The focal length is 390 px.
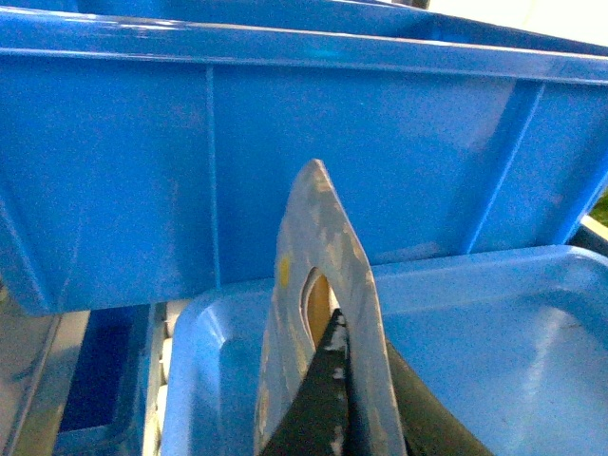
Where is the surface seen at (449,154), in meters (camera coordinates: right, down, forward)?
(0.090, -0.054, 0.252)

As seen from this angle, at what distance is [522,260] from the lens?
314mm

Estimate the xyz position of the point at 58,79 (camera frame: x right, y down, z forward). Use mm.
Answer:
(-109, -68, 163)

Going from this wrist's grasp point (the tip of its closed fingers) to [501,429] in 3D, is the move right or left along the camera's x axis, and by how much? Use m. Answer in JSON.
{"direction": "right", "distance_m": 0.106}

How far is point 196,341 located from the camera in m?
0.226

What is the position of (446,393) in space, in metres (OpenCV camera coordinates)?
(0.085, 0.101, 0.244)

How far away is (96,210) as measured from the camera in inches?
8.03

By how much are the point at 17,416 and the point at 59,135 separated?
153 millimetres

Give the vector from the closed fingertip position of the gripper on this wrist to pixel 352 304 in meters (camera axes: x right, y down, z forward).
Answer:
(0.000, -0.008, -0.020)

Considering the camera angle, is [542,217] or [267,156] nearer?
[267,156]

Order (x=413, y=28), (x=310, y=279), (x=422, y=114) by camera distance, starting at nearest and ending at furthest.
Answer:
(x=310, y=279) < (x=422, y=114) < (x=413, y=28)

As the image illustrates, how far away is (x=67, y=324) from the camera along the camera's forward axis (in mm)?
259

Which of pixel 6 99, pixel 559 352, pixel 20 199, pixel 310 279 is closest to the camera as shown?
pixel 310 279

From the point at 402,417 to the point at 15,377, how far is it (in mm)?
250

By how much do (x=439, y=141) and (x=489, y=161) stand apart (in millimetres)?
48

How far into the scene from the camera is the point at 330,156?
0.224 metres

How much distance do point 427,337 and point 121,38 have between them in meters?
0.255

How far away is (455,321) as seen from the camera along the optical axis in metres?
0.294

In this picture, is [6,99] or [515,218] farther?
[515,218]

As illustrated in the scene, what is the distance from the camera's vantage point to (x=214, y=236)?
0.758 ft

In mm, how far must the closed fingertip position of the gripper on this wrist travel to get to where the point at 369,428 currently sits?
34

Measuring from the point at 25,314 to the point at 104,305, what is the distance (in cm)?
4.8

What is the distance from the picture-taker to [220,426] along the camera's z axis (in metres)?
0.208

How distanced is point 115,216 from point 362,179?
14.5cm

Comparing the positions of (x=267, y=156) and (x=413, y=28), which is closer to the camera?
(x=267, y=156)

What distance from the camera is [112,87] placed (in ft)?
0.557

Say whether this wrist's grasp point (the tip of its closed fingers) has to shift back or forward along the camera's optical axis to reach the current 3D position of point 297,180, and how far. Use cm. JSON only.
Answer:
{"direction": "forward", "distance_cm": 3.0}
